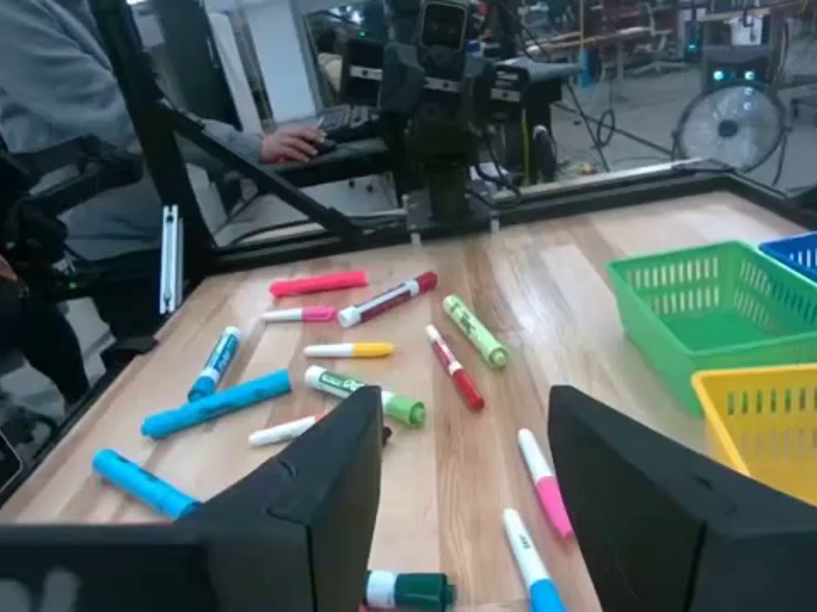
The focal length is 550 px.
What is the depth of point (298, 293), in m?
0.658
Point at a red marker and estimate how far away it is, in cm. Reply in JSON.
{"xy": [441, 351], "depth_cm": 46.5}
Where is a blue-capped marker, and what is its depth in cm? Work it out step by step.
Position in the image: (264, 388)
Edge pixels: (141, 431), (289, 379)
Span in pixels = sqrt((289 - 141)^2 + (431 - 379)^2) = 157 px
True span: about 12.0 cm
Depth = focal length * true span / span in pixels = 550 * 12.0 / 157 = 42.0 cm
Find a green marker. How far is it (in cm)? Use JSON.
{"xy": [491, 349], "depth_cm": 44.5}
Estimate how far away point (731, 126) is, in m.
3.155
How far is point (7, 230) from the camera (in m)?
0.749
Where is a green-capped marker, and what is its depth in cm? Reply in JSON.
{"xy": [385, 585], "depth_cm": 26.5}
